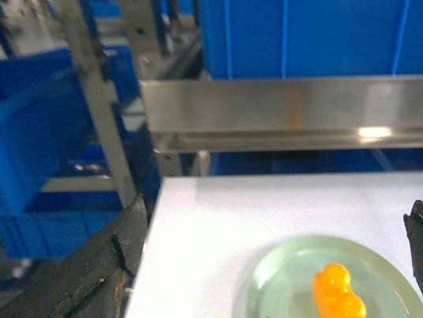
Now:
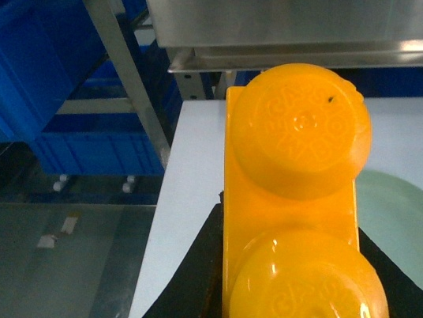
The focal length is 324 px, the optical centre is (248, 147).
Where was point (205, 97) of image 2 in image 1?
[182, 174]
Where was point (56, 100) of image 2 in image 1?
[42, 177]
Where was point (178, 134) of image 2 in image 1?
[158, 209]
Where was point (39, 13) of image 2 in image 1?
[41, 102]
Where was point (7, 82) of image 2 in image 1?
[3, 159]
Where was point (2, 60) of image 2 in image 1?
[4, 140]
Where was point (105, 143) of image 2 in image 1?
[78, 223]
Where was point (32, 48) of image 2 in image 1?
[30, 131]
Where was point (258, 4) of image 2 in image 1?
[230, 101]
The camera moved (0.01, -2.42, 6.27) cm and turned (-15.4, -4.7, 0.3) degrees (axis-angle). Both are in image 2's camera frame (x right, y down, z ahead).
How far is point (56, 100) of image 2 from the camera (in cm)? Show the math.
Match in image 1: (42, 177)
Lens distortion: small
Corrected for the turn = (42, 177) rotated by (15.4, 4.7, -0.3) degrees = (76, 91)
Disparity in x = 76 - 56 = 20 px
Pixels from centre = 76 - 248 = -172 px
Depth = (focal length · move right - pixels from centre · move ahead) / disparity = (324 · 0.01 - (-172) · 6.27) / 20 = (3.24 - (-1078.44)) / 20 = 1081.68 / 20 = 54.1 cm
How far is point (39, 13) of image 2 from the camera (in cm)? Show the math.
Match in image 1: (41, 102)
Lens distortion: small
Corrected for the turn = (41, 102) rotated by (15.4, 4.7, -0.3) degrees = (63, 13)
Disparity in x = 63 - 39 = 24 px
Pixels from centre = 63 - 248 = -185 px
Depth = (focal length · move right - pixels from centre · move ahead) / disparity = (324 · 0.01 - (-185) · 6.27) / 24 = (3.24 - (-1159.95)) / 24 = 1163.19 / 24 = 48.5 cm
